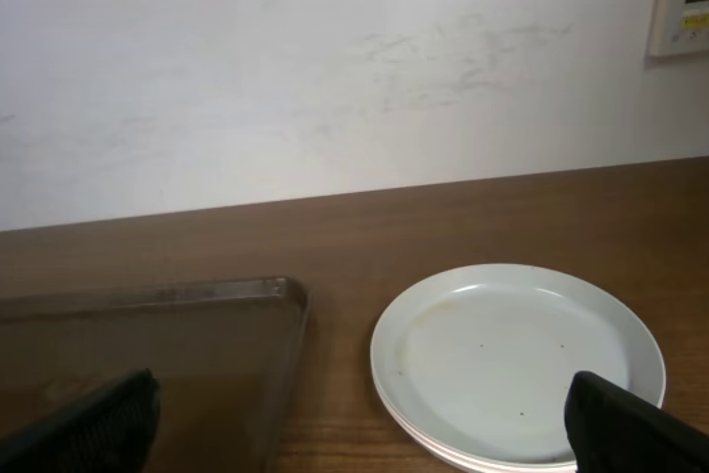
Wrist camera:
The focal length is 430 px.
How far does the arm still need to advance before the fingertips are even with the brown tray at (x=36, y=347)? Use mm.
247
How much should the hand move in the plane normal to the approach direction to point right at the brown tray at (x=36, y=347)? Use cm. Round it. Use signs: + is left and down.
31, 19
